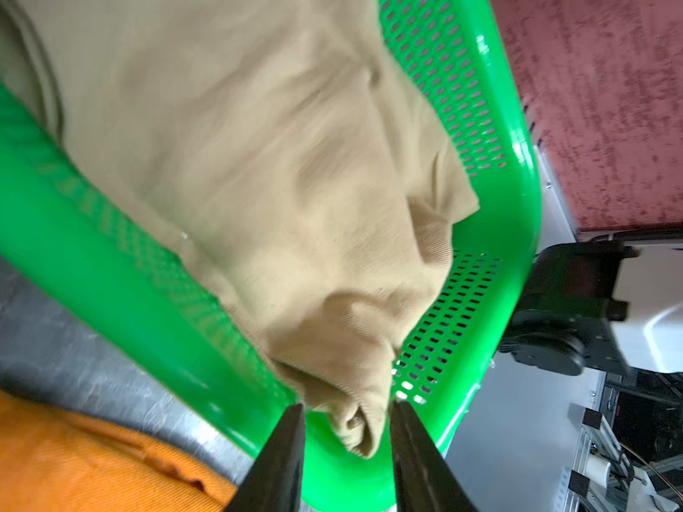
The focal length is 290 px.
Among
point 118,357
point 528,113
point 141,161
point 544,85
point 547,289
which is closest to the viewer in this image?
point 141,161

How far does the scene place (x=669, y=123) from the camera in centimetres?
34.9

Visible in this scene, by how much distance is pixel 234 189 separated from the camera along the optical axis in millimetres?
160

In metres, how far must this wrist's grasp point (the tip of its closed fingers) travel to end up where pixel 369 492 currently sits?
0.08

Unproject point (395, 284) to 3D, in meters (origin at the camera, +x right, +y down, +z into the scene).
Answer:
(0.039, 0.019, 0.204)

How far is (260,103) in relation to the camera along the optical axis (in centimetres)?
16.5

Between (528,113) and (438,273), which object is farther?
(528,113)

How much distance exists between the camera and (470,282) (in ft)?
0.80

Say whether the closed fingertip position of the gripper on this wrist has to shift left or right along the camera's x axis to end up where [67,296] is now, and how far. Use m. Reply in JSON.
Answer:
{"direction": "left", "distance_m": 0.081}

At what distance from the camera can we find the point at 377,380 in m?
0.17

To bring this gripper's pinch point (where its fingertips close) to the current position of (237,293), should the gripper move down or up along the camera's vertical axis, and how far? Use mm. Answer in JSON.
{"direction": "up", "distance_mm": 29}

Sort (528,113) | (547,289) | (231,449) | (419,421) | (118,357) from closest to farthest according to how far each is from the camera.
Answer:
(419,421) → (118,357) → (231,449) → (547,289) → (528,113)

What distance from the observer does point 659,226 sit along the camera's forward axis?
1.470 ft

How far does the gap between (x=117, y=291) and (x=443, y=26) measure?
24.4cm

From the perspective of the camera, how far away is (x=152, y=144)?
0.14 m

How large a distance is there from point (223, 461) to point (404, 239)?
18.5 centimetres

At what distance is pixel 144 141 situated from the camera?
0.459ft

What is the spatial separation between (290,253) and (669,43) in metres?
0.46

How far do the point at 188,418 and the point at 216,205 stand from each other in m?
0.12

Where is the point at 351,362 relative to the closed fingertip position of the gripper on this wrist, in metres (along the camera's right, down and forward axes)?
(0.003, 0.009, 0.074)

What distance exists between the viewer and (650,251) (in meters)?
0.20

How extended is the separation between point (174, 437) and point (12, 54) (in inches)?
7.50

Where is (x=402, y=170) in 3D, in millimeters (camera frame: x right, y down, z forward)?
(51, -66, 234)

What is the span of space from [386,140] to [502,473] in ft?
1.40

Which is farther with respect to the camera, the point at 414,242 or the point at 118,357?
the point at 414,242

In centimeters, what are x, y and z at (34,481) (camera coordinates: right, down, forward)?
(-12.8, 8.8, 12.4)

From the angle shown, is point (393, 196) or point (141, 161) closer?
point (141, 161)
